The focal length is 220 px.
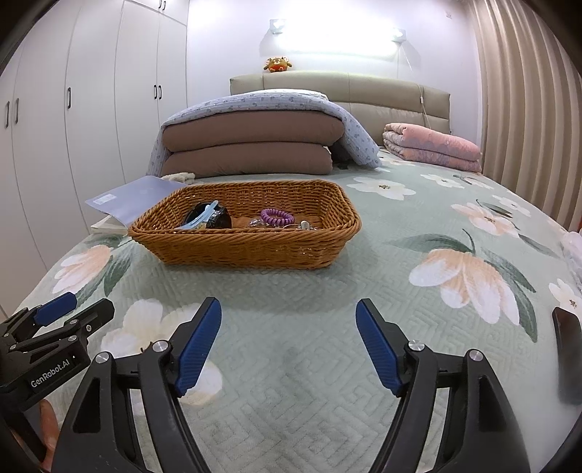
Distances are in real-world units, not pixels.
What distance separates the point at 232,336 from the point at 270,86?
5.950 ft

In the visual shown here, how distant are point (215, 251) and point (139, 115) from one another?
1.609 m

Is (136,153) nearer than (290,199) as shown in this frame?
No

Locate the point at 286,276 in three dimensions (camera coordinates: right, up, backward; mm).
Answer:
(-4, -39, -255)

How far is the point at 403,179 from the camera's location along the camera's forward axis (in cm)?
66.1

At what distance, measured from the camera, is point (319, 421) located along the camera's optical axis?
116mm

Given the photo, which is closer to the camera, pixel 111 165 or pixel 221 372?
pixel 221 372

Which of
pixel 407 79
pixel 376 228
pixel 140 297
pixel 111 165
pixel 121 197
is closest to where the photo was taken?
pixel 140 297

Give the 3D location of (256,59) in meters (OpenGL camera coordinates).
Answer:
(-0.289, 1.604, -1.455)

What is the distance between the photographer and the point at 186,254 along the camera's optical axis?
0.252m

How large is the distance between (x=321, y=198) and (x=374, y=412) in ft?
1.039

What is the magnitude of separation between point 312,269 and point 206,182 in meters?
0.526

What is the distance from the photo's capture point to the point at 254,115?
0.631 meters

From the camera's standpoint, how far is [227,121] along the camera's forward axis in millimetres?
631

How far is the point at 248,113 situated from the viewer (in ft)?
2.070

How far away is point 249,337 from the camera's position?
183mm

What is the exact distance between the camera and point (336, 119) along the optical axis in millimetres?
638
